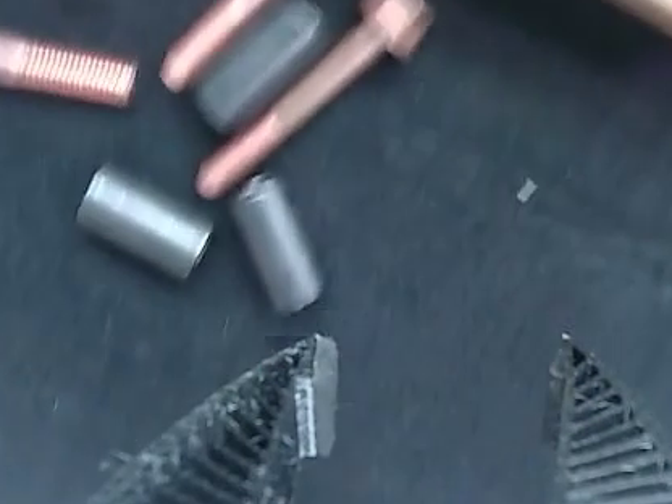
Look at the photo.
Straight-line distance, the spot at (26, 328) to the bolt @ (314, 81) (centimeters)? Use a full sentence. Between the spot at (26, 328) and the bolt @ (314, 81), the distance is 11.9 centimeters.
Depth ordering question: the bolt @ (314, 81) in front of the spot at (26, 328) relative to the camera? Yes
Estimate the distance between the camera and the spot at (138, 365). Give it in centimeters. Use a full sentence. From where the picture was taken, the spot at (138, 365) is about 23.5 centimeters away.
